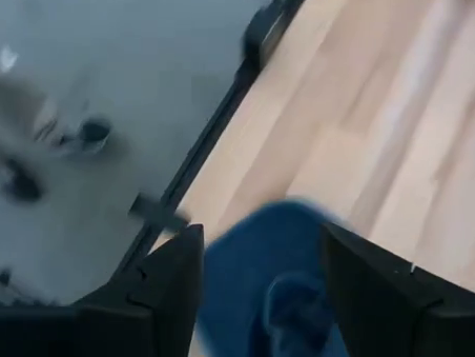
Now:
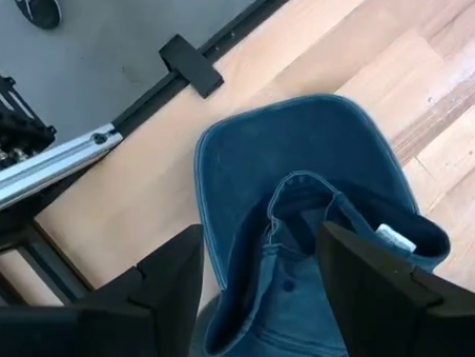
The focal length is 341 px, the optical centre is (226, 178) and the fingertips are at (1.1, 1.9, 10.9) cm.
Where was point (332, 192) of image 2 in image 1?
[316, 289]
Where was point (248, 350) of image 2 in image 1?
out of view
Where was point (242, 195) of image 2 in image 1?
[239, 314]
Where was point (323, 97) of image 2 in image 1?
[276, 204]
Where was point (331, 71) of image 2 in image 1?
[276, 180]
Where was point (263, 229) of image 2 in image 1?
[268, 342]
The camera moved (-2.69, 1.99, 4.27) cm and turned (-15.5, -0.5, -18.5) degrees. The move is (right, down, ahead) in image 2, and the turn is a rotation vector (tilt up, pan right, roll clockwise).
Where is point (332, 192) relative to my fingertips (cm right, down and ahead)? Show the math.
Same point in image 1: (316, 289)
Lens distortion: small
Corrected for the turn = (316, 289) rotated by (15.5, 0.5, 18.5) degrees = (290, 216)
Shift in x = 290 − 332 = -42 px
Pixels from centre = 290 − 226 = 64 px
Depth = (focal length × move right − pixels from centre × move ahead) ÷ shift = (341 × (-2.69) − 64 × 4.27) ÷ (-42) = (-917.29 − 273.28) ÷ (-42) = -1190.57 ÷ (-42) = 28.3 cm
Right of the camera = (x − centre x) × depth ÷ focal length = (332 − 226) × 28.3 ÷ 341 = 8.8 cm
Down from the camera = (y − centre y) × depth ÷ focal length = (192 − 178) × 28.3 ÷ 341 = 1.2 cm
From the fingertips = (right, down, depth) − fingertips = (8.8, 1.2, 28.3) − (1.1, 1.9, 10.9) = (7.7, -0.7, 17.4) cm
Between the fingers? no
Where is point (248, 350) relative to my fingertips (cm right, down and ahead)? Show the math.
Same point in image 1: out of view, so can't triangulate
Depth by eye ≈ 26.9 cm
Right of the camera = (x − centre x) × depth ÷ focal length = (248 − 226) × 26.9 ÷ 341 = 1.7 cm
Down from the camera = (y − centre y) × depth ÷ focal length = (350 − 178) × 26.9 ÷ 341 = 13.6 cm
From the fingertips = (right, down, depth) − fingertips = (1.7, 13.6, 26.9) − (1.1, 1.9, 10.9) = (0.6, 11.7, 16.0) cm
Between the fingers? no
